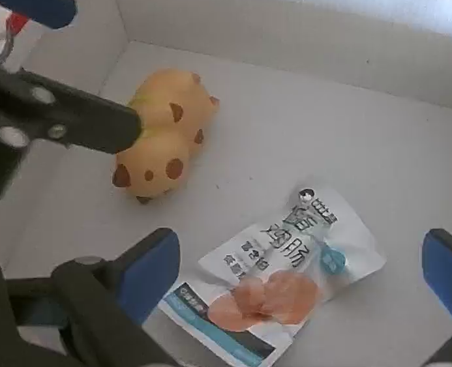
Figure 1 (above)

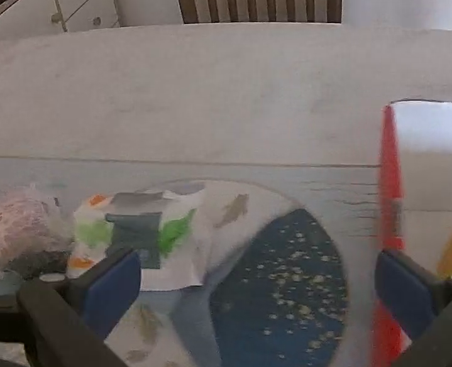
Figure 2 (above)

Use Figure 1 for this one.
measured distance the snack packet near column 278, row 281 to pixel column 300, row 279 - 1.2 cm.
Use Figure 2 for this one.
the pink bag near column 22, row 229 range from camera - 37.3 cm.
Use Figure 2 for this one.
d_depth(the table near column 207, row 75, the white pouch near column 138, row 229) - 22.1 cm.
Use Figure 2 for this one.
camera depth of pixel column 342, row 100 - 50.2 cm.
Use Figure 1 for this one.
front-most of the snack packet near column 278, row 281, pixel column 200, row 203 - The snack packet near column 278, row 281.
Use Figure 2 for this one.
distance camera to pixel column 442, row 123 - 30.7 cm.
